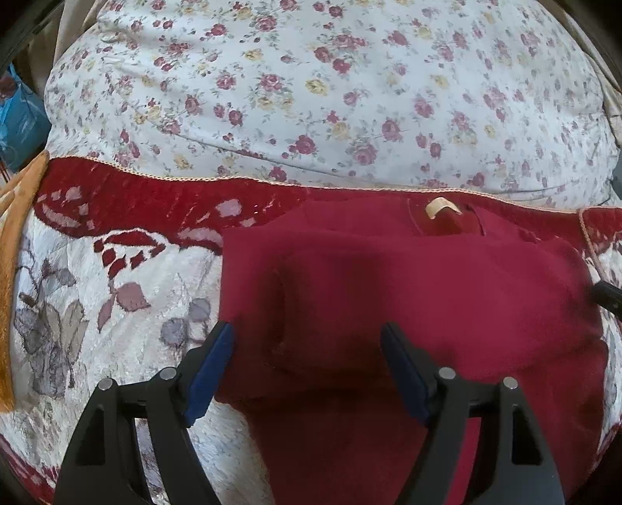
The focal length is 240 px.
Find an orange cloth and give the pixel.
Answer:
(11, 271)

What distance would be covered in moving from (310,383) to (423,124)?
31.5 cm

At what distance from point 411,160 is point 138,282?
0.353 metres

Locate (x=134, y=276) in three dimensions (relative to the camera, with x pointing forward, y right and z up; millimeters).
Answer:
(202, -181, -17)

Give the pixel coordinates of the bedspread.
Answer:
[98,311]

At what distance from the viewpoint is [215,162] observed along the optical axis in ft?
0.943

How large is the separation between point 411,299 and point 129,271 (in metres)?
0.266

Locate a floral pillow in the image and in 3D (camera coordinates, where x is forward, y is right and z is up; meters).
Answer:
(311, 96), at (0.244, 0.004, 0.201)

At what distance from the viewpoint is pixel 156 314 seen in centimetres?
15.9

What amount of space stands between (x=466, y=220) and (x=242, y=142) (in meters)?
0.285

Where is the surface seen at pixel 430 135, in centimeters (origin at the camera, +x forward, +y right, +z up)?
(25.4, 16.2, 16.6)

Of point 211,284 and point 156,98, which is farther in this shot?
point 156,98

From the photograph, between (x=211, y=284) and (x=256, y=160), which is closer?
(x=211, y=284)

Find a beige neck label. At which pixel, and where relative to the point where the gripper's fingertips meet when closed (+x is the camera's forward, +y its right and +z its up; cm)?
(439, 206), offset (10.7, 15.0, 9.6)

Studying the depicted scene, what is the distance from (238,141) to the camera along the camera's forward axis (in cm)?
27.0

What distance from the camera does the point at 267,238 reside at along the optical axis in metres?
0.178

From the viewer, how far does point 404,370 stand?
0.269 feet

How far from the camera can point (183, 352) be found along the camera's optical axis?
14.2 cm

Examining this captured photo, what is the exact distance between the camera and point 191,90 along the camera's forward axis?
0.772 feet

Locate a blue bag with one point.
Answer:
(18, 116)

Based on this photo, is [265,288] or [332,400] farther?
[265,288]

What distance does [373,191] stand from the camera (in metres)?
0.293
